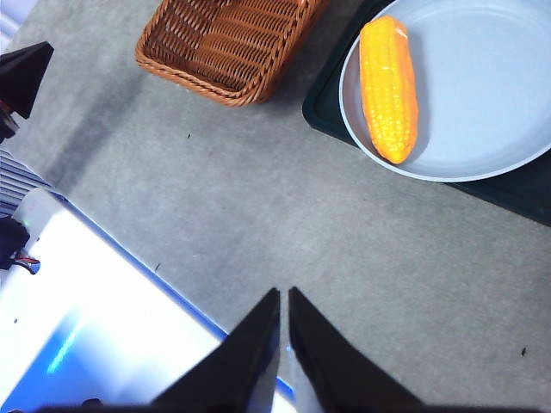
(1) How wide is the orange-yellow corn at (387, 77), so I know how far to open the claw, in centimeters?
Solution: 4.4
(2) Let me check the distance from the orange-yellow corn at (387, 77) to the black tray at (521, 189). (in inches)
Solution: 5.5
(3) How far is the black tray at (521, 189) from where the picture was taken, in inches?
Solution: 12.0
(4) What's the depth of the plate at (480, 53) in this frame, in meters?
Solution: 0.346
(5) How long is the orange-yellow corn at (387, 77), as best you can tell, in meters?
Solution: 0.132
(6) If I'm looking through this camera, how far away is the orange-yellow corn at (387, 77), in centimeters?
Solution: 33.0
